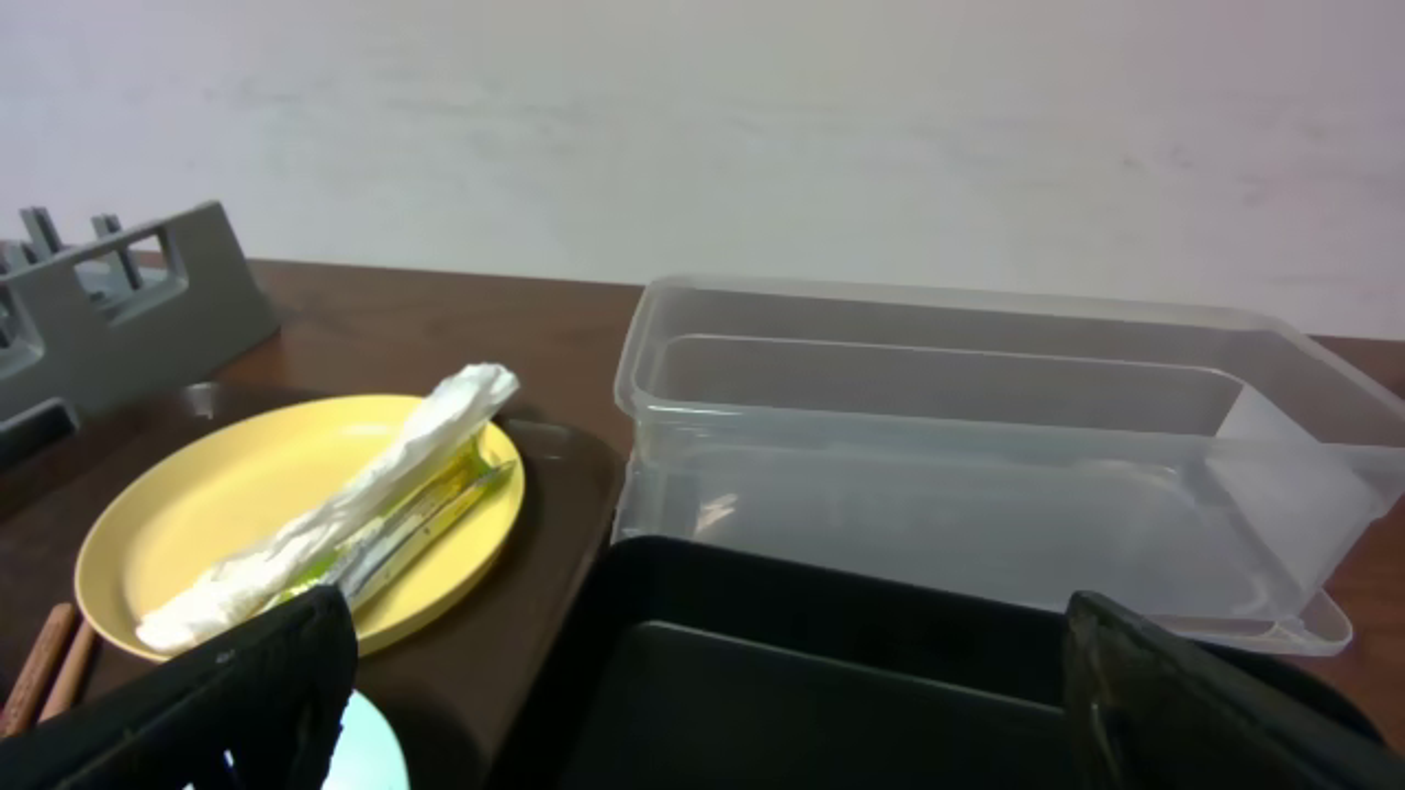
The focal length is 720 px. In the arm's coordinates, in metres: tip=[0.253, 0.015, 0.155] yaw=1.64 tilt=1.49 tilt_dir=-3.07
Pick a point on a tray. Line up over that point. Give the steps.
Tray: pixel (446, 687)
Going straight down, the gripper lands: below the picture
Gap right in the picture ≈ -0.097 m
Gap up in the picture ≈ 0.116 m
Picture right, in the arm's axes = (cos(yaw), sin(yaw)) = (cos(1.64), sin(1.64)) = (-0.069, 0.998)
Picture up, in the arm's axes = (-sin(yaw), cos(yaw)) = (-0.998, -0.069)
Move = gap right · picture right + gap up · picture up = -0.097 · (-0.069, 0.998) + 0.116 · (-0.998, -0.069) = (-0.109, -0.105) m
Target = tip + move = (0.253, 0.015) + (-0.109, -0.105) = (0.144, -0.090) m
Distance to move = √((-0.109)² + (-0.105)²) = 0.151 m
Lined up to begin with (within 0.02 m)? 0.151 ≥ 0.02, so no
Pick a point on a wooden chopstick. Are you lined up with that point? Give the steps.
Wooden chopstick: pixel (47, 646)
Going straight down, the gripper lands: below the picture
Gap right in the picture ≈ -0.254 m
Gap up in the picture ≈ 0.124 m
Picture right, in the arm's axes = (cos(yaw), sin(yaw)) = (cos(1.64), sin(1.64)) = (-0.069, 0.998)
Picture up, in the arm's axes = (-sin(yaw), cos(yaw)) = (-0.998, -0.069)
Move = gap right · picture right + gap up · picture up = -0.254 · (-0.069, 0.998) + 0.124 · (-0.998, -0.069) = (-0.106, -0.262) m
Target = tip + move = (0.253, 0.015) + (-0.106, -0.262) = (0.147, -0.247) m
Distance to move = √((-0.106)² + (-0.262)²) = 0.283 m
Lined up (within 0.02 m)? 0.283 ≥ 0.02, so no
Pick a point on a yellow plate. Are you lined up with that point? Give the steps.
Yellow plate: pixel (216, 497)
Going straight down, the gripper lands: below the picture
Gap right in the picture ≈ -0.245 m
Gap up in the picture ≈ 0.217 m
Picture right, in the arm's axes = (cos(yaw), sin(yaw)) = (cos(1.64), sin(1.64)) = (-0.069, 0.998)
Picture up, in the arm's axes = (-sin(yaw), cos(yaw)) = (-0.998, -0.069)
Move = gap right · picture right + gap up · picture up = -0.245 · (-0.069, 0.998) + 0.217 · (-0.998, -0.069) = (-0.200, -0.259) m
Target = tip + move = (0.253, 0.015) + (-0.200, -0.259) = (0.053, -0.244) m
Distance to move = √((-0.200)² + (-0.259)²) = 0.327 m
Lined up (within 0.02 m)? 0.327 ≥ 0.02, so no
